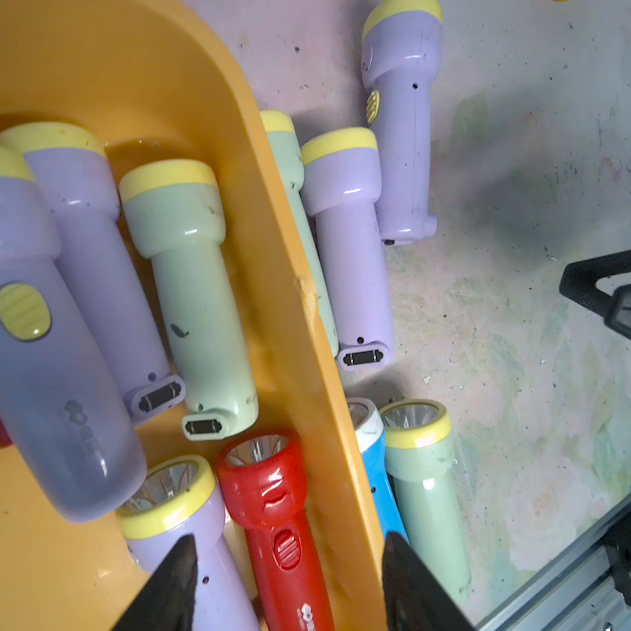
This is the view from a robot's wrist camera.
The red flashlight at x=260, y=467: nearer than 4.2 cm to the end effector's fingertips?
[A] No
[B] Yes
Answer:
A
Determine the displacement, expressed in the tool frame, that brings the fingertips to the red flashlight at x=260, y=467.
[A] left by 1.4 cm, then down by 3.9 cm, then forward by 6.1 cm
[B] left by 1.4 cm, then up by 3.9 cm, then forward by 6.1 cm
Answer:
A
